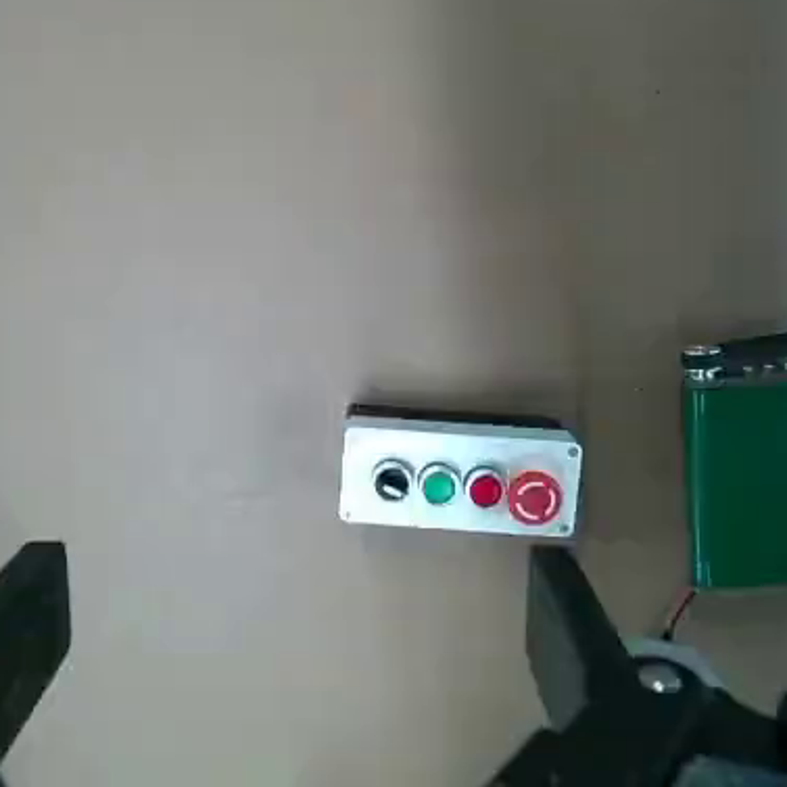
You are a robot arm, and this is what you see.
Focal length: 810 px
how much left or right till im lined up with the control box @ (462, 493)
a: 8 cm to the right
b: 8 cm to the left
-> a
How far forward, along the gripper's axis, is the control box from the tips of the jaws?
a: 88 cm
b: 41 cm
-> b
